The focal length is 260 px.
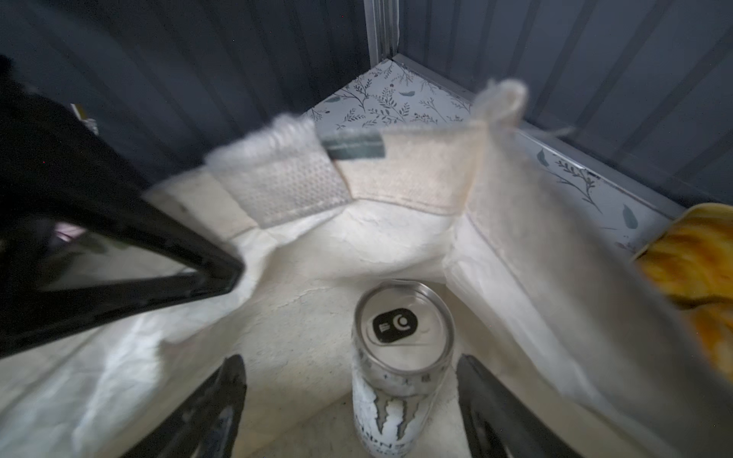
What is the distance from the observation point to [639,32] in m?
0.25

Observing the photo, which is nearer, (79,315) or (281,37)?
(79,315)

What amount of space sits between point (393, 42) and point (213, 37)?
33.5 centimetres

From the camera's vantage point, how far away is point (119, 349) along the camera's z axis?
4.17 inches

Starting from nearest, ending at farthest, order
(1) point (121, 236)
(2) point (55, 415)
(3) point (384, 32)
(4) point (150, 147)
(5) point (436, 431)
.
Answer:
(1) point (121, 236)
(2) point (55, 415)
(5) point (436, 431)
(4) point (150, 147)
(3) point (384, 32)

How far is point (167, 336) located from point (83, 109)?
1.332 ft

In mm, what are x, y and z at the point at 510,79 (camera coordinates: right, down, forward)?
(235, -201, 384)

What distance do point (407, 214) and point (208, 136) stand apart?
18.48 inches

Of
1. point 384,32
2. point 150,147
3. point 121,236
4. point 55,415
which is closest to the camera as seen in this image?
point 121,236

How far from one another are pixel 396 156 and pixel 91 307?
0.12 m

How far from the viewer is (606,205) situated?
0.29 metres

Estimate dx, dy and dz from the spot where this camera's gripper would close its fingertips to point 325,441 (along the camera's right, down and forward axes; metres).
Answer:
(-0.024, 0.137, 0.142)

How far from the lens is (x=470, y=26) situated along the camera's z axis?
38.8cm

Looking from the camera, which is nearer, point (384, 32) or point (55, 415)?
point (55, 415)

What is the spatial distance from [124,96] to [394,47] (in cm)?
47.2

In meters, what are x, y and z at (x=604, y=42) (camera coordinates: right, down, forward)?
(0.273, -0.184, 0.279)

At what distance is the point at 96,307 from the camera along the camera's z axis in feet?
0.29

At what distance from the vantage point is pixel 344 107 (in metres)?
0.46

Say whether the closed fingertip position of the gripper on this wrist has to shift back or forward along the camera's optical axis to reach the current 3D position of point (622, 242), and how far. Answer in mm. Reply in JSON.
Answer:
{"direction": "forward", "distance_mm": 178}

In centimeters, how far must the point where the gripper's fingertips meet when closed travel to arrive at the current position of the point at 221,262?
6.6

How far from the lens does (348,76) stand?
21.60 inches

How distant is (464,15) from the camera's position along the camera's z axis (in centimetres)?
38.4

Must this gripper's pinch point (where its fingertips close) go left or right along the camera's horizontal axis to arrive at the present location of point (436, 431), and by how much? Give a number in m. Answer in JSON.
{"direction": "right", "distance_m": 0.075}

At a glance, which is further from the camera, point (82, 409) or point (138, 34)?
point (138, 34)

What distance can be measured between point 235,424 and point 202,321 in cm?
5.1

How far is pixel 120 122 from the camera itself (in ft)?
1.22

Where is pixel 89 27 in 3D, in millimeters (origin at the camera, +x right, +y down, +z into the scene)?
(-309, -215, 300)
